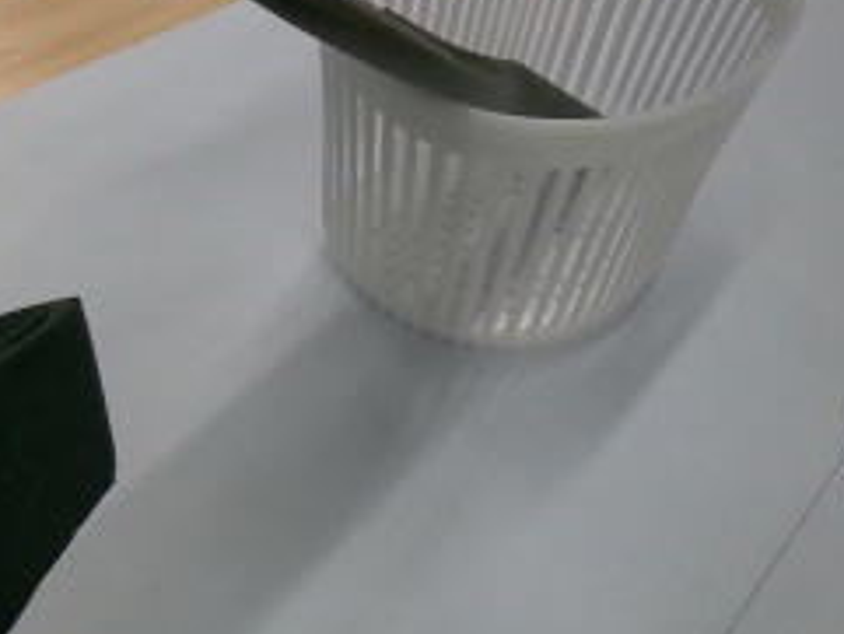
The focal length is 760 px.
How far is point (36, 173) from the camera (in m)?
0.260
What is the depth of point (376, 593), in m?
0.197
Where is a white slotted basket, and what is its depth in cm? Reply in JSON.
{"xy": [506, 215], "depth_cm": 18.5}
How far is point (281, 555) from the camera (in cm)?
19.9
